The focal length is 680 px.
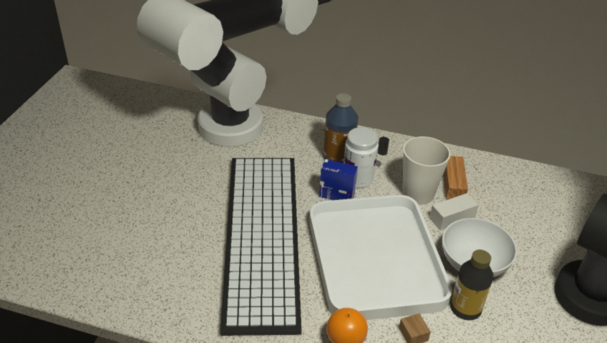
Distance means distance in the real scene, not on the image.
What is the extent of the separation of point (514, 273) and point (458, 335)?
0.603 feet

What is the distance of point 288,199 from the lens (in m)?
1.315

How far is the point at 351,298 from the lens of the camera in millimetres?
1155

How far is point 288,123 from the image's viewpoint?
1527mm

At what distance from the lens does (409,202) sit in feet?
4.316

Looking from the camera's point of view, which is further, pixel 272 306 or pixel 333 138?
pixel 333 138

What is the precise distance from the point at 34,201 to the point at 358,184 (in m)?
0.635

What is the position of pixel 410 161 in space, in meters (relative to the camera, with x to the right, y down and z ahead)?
(0.201, -0.018, 1.271)

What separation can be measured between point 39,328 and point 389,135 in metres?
1.083

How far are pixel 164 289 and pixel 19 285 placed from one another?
0.810 feet

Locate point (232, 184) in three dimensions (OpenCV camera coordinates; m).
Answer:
(-0.141, 0.026, 1.345)

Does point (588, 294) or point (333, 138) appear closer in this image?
point (588, 294)

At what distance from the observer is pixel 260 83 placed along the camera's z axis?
1.416 m

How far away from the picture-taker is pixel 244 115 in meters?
1.456

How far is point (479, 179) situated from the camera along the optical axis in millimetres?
1405

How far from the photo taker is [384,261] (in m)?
1.219

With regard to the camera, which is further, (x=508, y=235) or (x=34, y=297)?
(x=508, y=235)
